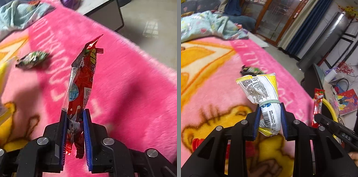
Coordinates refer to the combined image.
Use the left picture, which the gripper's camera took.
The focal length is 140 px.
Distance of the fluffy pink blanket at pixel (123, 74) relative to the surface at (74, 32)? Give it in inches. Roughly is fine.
They're about 6 inches apart.

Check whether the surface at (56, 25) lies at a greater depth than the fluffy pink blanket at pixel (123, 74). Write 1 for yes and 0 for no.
1

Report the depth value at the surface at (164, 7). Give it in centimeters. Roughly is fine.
Close to 115 centimeters.

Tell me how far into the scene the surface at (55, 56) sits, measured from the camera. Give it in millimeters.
It's roughly 271 millimeters from the lens.

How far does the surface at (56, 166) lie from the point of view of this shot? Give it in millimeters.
Depth: 67 millimeters.

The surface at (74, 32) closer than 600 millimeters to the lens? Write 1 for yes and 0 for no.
1

